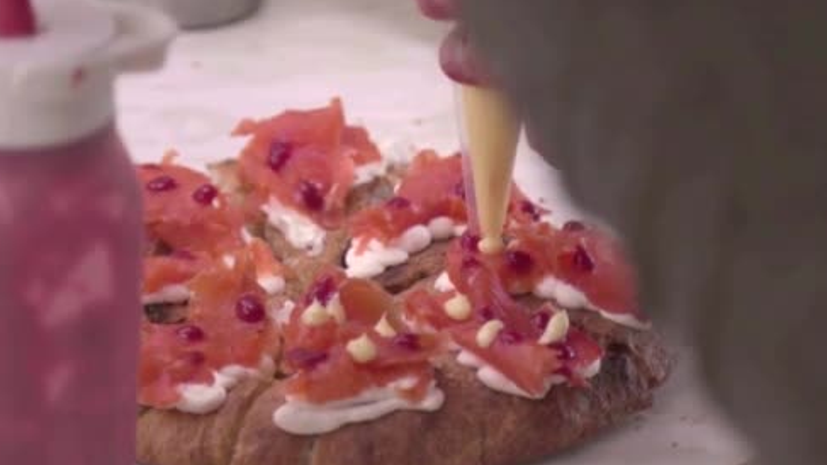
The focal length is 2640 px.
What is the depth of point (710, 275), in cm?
62.3
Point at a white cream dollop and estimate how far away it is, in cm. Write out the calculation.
Location: (352, 408)
Edge pixels: (274, 421), (442, 392)
Size in the image = √((442 - 274)² + (421 - 392)²) = 170 px
True size ≈ 7.3 cm
Depth = focal length × true size / size in the image = 2640 × 7.3 / 170 = 113.4 cm
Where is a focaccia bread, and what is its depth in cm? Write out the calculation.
Location: (372, 326)
Edge pixels: (143, 296), (668, 362)
Size in the image = √((668 - 143)² + (362 - 296)²) = 529 px
True size ≈ 23.8 cm
Depth = focal length × true size / size in the image = 2640 × 23.8 / 529 = 118.8 cm
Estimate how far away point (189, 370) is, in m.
1.160
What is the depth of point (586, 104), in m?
0.623
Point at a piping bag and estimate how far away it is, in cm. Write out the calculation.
Location: (486, 160)
Edge pixels: (484, 87), (489, 253)
Size in the image = √((489 - 484)² + (253 - 87)²) = 166 px
True size ≈ 7.7 cm
Depth = focal length × true size / size in the image = 2640 × 7.7 / 166 = 122.5 cm
